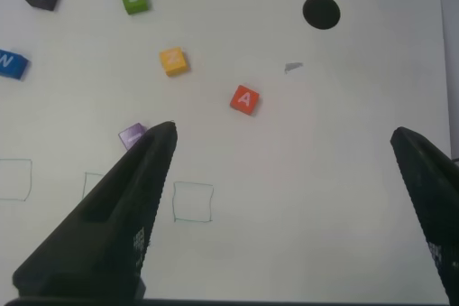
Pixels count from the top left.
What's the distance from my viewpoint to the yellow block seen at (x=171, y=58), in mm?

I'd estimate 391 millimeters.

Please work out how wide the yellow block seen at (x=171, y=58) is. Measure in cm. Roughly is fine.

Around 3 centimeters, I'd say.

